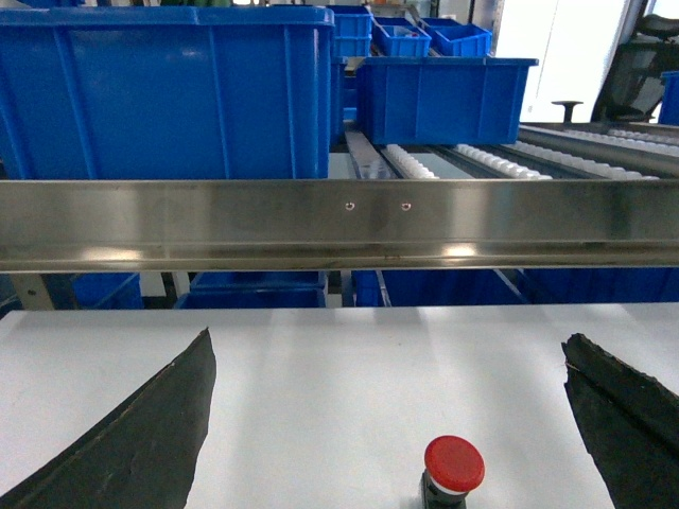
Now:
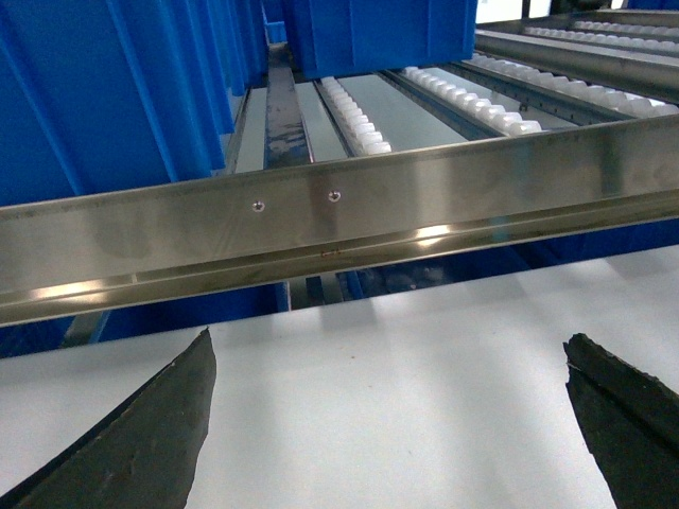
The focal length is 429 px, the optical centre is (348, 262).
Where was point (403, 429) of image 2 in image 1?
[438, 398]
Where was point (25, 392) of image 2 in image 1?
[136, 336]
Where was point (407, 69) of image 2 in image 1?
[459, 145]
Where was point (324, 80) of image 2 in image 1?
[389, 146]
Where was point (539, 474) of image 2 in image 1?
[550, 442]
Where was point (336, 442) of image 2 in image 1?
[383, 399]
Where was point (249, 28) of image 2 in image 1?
[335, 100]
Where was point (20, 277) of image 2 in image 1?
[169, 235]
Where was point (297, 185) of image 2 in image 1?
[381, 193]
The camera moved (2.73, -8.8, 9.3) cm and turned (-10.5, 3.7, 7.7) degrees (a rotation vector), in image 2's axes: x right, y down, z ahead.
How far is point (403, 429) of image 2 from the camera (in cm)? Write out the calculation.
Match in image 1: (438, 398)
Lens distortion: small
Without the rotation = (438, 398) rotated by (10.5, -3.7, -7.7) degrees = (418, 304)
Disparity in y = 304 − 429 = -125 px
Pixels from centre = 304 − 262 = 42 px
Depth = (focal length × move down − pixels from centre × move ahead) / disparity = (429 × (-8.8) − 42 × 9.3) / (-125) = (-3775.2 − 390.6) / (-125) = -4165.8 / (-125) = 33.3 cm
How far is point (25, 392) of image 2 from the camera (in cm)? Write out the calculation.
Match in image 1: (136, 336)
Lens distortion: small
Without the rotation = (136, 336) rotated by (10.5, -3.7, -7.7) degrees = (112, 288)
Disparity in y = 288 − 392 = -104 px
Pixels from centre = 288 − 262 = 26 px
Depth = (focal length × move down − pixels from centre × move ahead) / disparity = (429 × (-8.8) − 26 × 9.3) / (-104) = (-3775.2 − 241.8) / (-104) = -4017 / (-104) = 38.6 cm
